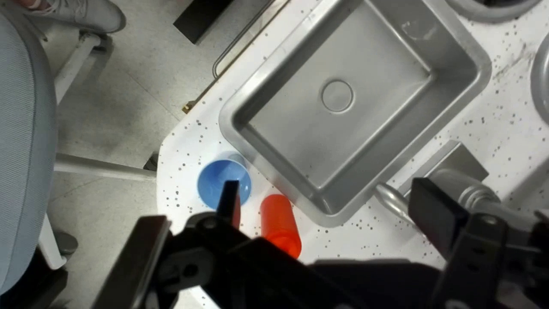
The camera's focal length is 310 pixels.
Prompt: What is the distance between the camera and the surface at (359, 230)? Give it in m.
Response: I'd estimate 0.339 m.

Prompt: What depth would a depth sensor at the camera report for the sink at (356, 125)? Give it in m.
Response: Roughly 0.374 m from the viewpoint.

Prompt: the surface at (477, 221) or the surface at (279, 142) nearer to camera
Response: The surface at (477, 221), I think.

